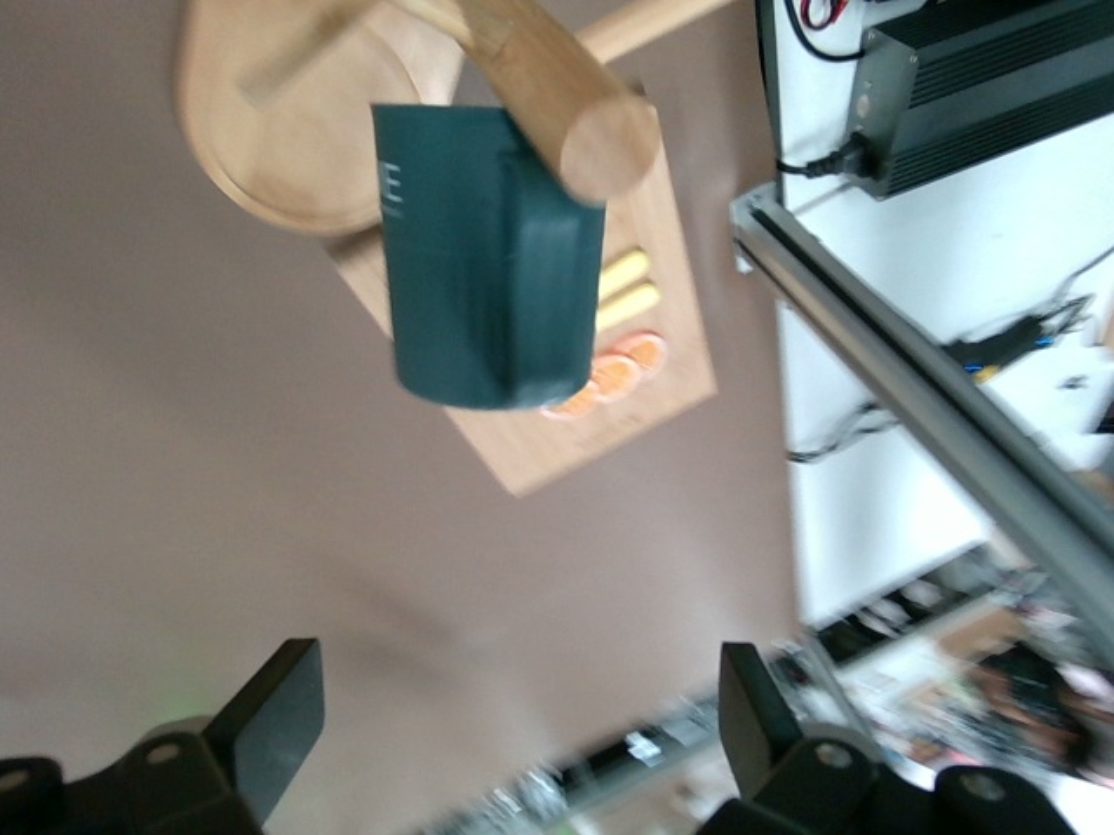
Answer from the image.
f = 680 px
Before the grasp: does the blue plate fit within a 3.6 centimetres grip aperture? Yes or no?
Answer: Blue plate not found.
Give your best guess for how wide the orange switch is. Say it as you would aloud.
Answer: Can't see any orange switch.
